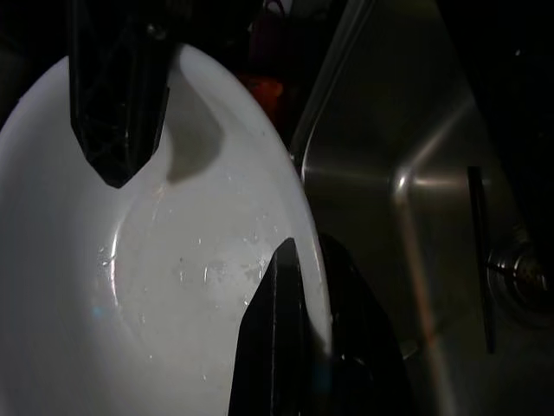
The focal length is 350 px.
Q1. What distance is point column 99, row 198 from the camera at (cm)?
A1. Point column 99, row 198 sits about 14.9 cm away.

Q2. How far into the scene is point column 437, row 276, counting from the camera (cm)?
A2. Around 44.6 cm.

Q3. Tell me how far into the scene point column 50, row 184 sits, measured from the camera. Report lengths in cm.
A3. The camera is 14.3 cm from point column 50, row 184.

